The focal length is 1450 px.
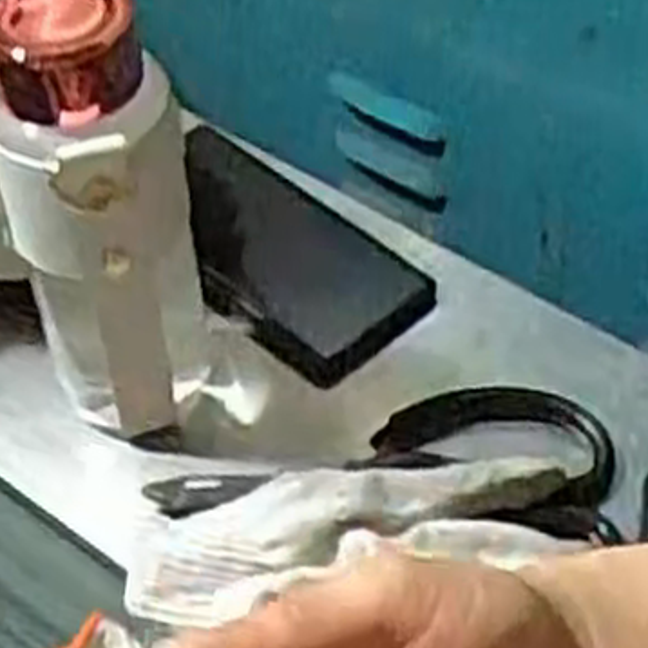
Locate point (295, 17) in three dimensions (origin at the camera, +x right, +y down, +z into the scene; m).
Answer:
(-0.014, -0.158, 0.744)

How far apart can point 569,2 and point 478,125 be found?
0.372ft

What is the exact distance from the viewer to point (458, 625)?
1.097ft

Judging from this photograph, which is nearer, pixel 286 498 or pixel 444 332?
pixel 286 498

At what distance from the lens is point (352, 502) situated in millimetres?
550

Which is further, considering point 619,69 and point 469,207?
point 469,207

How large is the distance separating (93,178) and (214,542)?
14.7cm

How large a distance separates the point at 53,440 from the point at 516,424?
0.198m

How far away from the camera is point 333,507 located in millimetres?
549

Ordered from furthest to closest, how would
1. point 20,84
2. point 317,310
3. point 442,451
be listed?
point 317,310 > point 442,451 > point 20,84

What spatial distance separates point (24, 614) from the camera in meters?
0.595

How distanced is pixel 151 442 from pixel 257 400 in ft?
0.165

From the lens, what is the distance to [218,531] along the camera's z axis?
555mm

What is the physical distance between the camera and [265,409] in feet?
2.068

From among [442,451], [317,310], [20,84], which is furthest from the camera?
[317,310]

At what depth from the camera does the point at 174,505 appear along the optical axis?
0.583m

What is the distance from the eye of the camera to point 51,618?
59.0 centimetres

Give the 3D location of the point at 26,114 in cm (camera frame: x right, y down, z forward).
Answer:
(-10.4, -7.3, 51.0)

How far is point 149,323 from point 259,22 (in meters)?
0.240

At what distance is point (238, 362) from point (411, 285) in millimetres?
90

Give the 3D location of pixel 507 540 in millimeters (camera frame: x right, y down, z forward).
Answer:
(71, 83, 557)

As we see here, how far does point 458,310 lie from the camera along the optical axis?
25.95 inches
